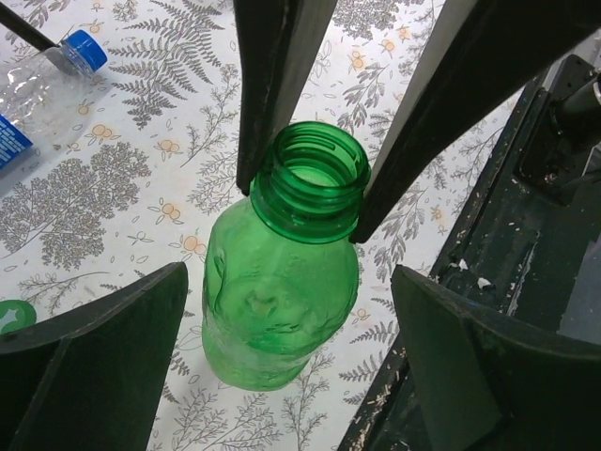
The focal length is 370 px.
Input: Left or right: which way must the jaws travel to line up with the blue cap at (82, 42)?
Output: left
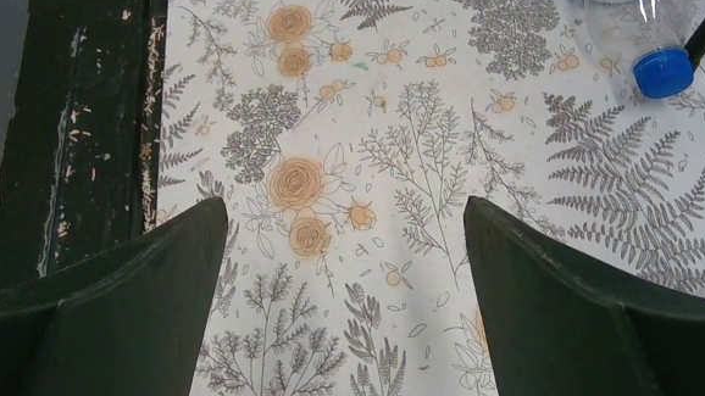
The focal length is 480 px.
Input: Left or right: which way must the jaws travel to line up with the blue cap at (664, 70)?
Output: right
